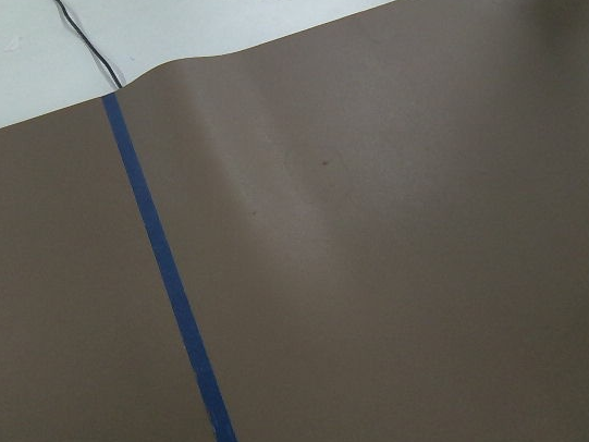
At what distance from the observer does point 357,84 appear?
0.370 m

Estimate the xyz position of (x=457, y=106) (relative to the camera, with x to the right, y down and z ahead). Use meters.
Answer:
(0.116, -0.082, 0.361)

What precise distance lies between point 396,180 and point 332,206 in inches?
1.86

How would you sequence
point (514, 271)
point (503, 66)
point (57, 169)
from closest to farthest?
point (514, 271) < point (57, 169) < point (503, 66)

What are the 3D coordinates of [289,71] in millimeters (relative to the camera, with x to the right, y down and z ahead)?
(-4, -111, 375)

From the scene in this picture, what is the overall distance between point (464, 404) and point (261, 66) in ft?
0.867

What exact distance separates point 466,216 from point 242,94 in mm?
177

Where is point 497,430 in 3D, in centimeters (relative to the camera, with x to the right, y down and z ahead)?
(10.7, 11.1, 26.8)

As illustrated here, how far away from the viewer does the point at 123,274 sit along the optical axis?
30.6 centimetres

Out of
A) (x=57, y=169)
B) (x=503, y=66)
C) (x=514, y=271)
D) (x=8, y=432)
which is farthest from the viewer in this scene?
(x=503, y=66)

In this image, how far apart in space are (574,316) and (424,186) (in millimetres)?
117

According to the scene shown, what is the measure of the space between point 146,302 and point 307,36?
9.15 inches

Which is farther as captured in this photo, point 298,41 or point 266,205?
point 298,41

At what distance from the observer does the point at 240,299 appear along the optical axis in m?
0.299

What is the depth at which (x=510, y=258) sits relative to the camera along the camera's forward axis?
1.019 ft

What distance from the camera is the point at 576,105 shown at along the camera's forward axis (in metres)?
0.361

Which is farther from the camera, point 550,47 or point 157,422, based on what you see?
point 550,47

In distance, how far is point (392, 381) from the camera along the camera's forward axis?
10.97 inches

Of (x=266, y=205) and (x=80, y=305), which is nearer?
(x=80, y=305)

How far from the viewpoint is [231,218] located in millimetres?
322

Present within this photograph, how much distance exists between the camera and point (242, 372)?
281 millimetres

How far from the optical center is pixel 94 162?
34.1 centimetres

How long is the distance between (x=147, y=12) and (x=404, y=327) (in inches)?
17.48
